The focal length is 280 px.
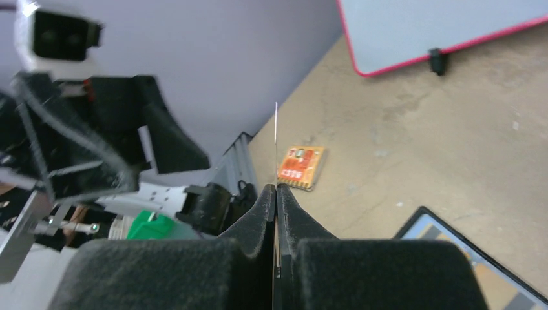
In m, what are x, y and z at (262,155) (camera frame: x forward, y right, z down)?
(0.671, -0.040, -0.011)

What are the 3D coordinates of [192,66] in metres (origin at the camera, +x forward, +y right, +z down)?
(0.632, -0.197, -0.212)

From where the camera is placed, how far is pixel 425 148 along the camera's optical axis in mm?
368

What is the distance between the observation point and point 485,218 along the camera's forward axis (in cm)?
28.6

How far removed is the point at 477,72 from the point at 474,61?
0.74 inches

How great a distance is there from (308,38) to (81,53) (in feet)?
1.667

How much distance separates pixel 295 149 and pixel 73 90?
0.392 metres

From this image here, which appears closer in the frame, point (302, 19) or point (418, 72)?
point (418, 72)

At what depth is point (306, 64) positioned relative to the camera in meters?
0.687

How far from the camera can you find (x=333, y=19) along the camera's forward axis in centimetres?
63.3

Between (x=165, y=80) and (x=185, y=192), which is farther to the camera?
(x=165, y=80)

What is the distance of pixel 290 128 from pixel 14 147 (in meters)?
0.457

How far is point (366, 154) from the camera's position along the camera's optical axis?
1.436 ft

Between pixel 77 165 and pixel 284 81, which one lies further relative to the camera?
pixel 284 81

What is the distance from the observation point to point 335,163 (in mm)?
480

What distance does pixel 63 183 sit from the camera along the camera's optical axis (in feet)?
0.682

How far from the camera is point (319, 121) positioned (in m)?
0.562

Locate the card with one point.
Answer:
(276, 139)
